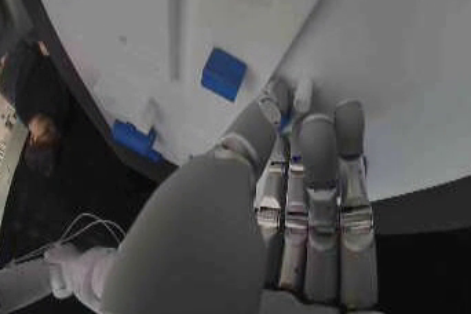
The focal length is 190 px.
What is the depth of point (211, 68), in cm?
9.0
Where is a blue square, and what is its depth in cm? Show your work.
Pixel: (222, 73)
Opposite edges: (204, 65), (242, 82)
Size in the image = √((242 - 204)² + (82 - 65)²) = 42 px
Physical size ≈ 2.1 cm
Depth = focal length · physical size / size in the image = 190 · 2.1 / 42 = 9.5 cm
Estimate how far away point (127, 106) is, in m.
0.197
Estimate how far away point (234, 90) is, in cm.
9.4
